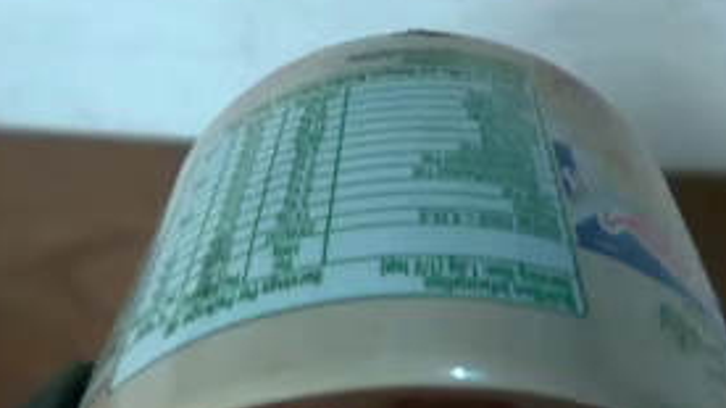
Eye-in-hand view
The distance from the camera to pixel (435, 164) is 7.9cm.
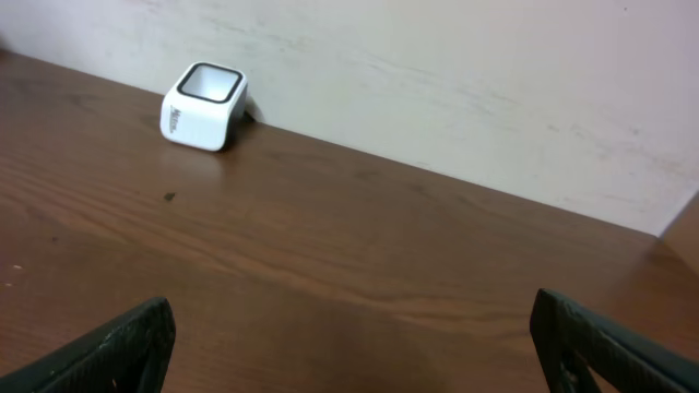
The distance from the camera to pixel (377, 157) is 61.5cm.
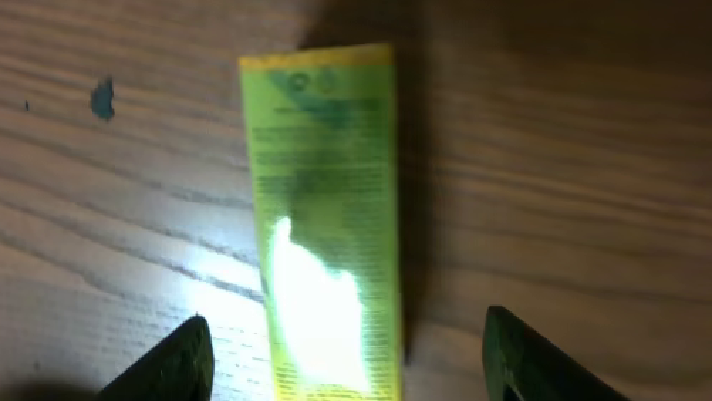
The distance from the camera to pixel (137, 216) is 18.4cm.
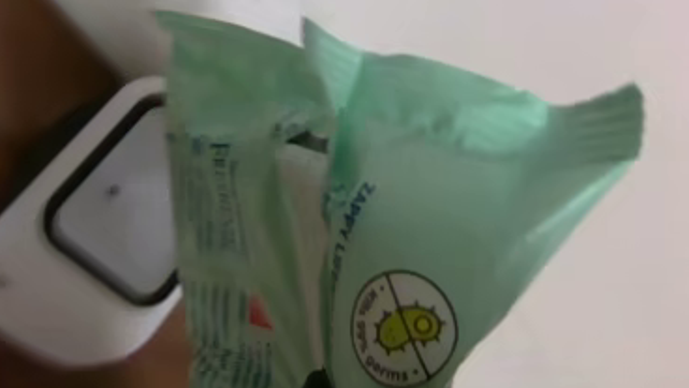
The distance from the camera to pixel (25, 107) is 31.5cm.
